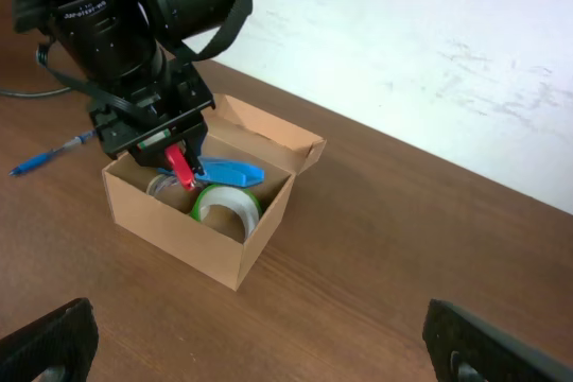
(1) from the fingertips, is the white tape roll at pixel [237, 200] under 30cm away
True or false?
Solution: False
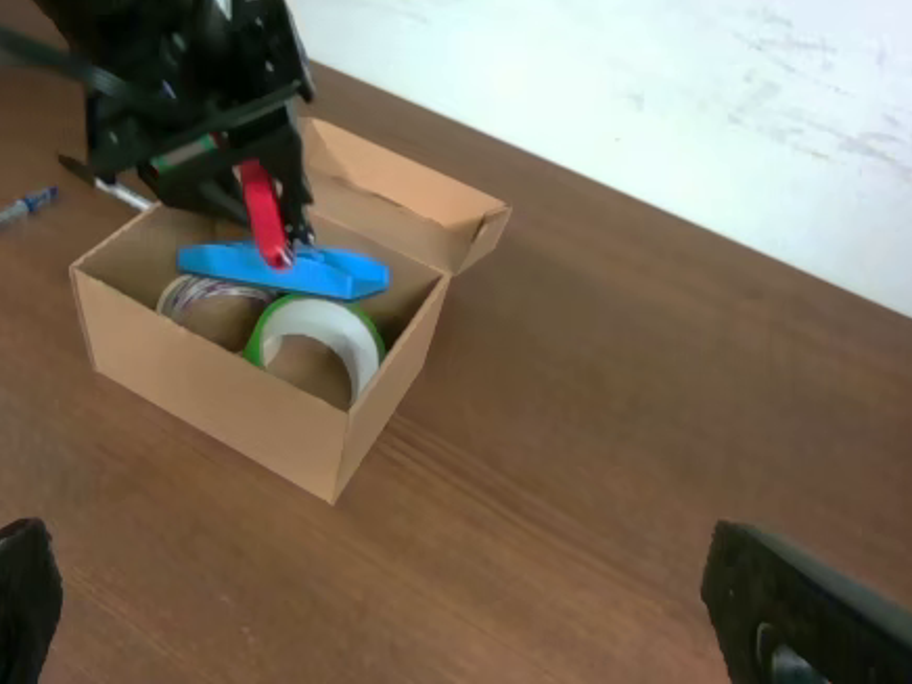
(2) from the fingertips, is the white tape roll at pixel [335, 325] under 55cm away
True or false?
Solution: True
